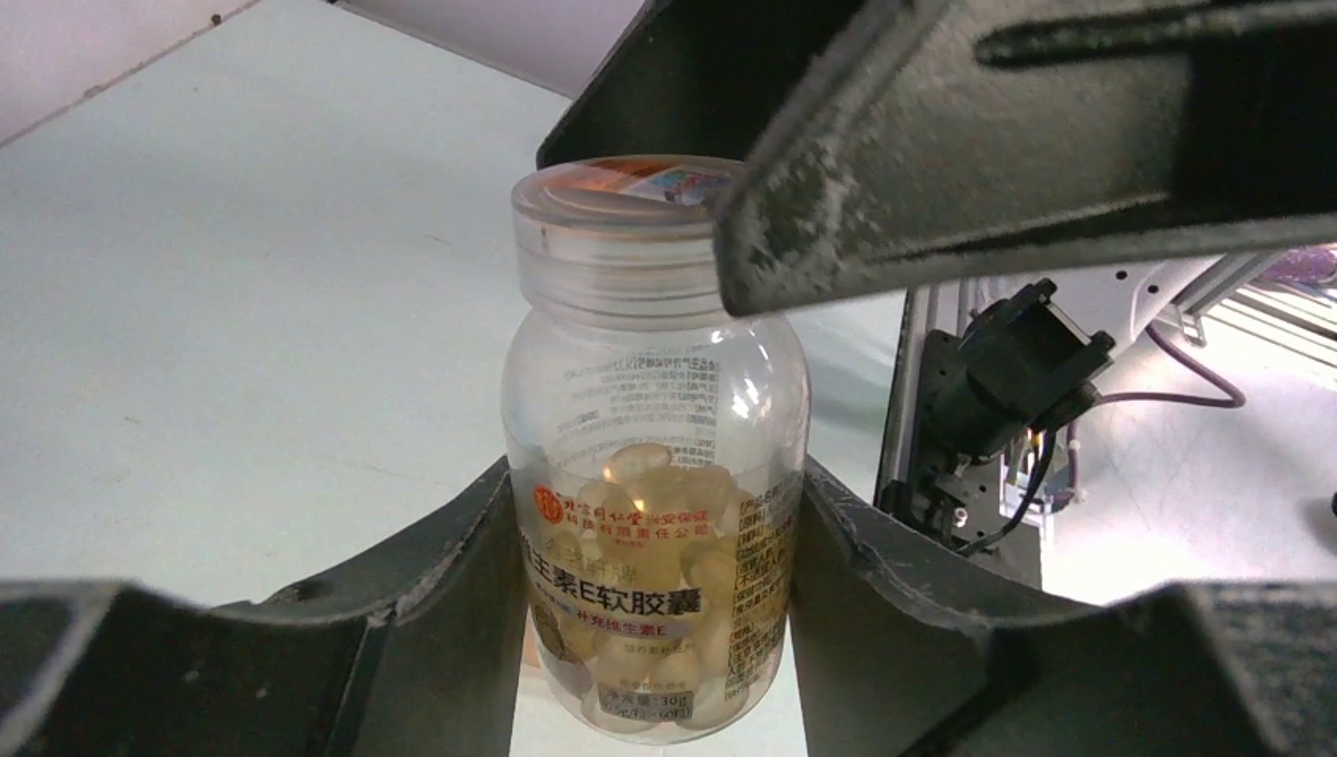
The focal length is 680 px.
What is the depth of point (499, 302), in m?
0.526
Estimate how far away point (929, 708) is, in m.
0.062
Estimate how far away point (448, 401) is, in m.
0.467
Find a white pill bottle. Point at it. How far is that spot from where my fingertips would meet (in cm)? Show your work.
Where the fingertips would meet: at (666, 466), depth ≈ 14.9 cm
White pill bottle: at (656, 395), depth ≈ 9.2 cm
Forward = object depth - fingertip depth = 9.2 - 14.9 = -5.7 cm
Right of the fingertips ≈ -0.1 cm
Down from the fingertips ≈ -1.7 cm
Total distance = sqrt(forward^2 + right^2 + down^2) = sqrt((-5.7)^2 + (-0.1)^2 + (-1.7)^2) = 5.9 cm
